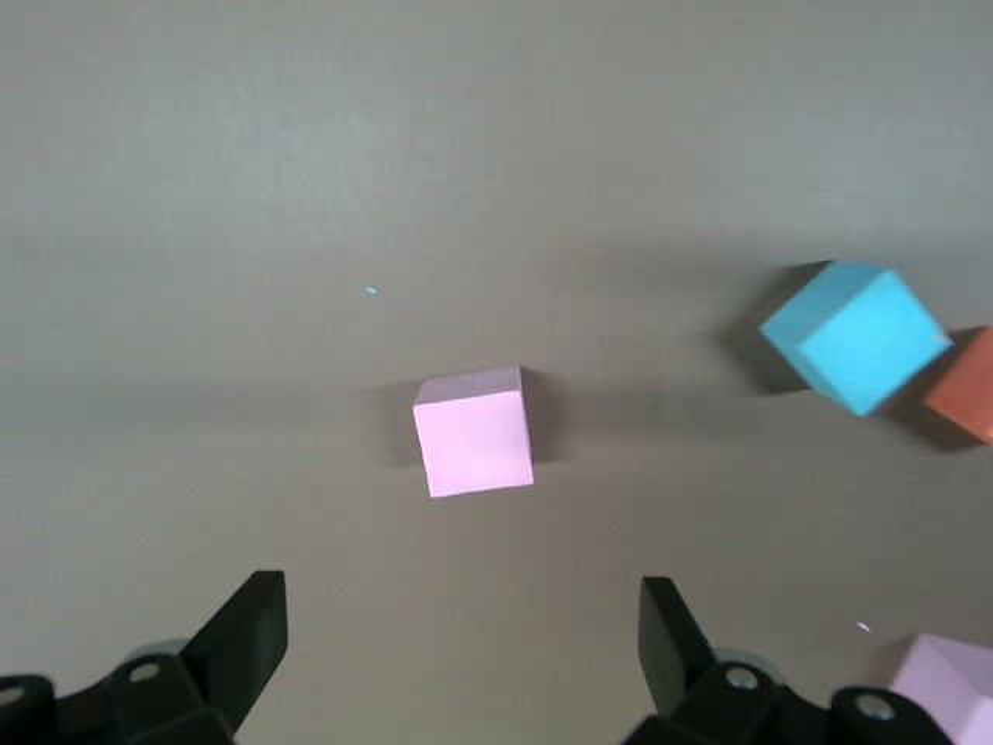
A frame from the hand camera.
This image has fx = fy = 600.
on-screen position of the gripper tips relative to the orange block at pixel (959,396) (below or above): below
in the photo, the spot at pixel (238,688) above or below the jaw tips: below
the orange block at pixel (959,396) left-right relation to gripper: right
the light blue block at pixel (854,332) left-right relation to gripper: right
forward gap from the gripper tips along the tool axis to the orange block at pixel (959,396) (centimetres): 22.8
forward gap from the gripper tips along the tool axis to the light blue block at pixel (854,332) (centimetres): 17.4
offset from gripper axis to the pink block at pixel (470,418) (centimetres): left 0.8, up 2.4
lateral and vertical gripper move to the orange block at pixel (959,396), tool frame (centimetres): right 30.8, up 3.1
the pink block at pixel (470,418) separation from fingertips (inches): 7.4
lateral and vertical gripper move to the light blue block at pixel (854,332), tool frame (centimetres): right 20.5, up 7.3
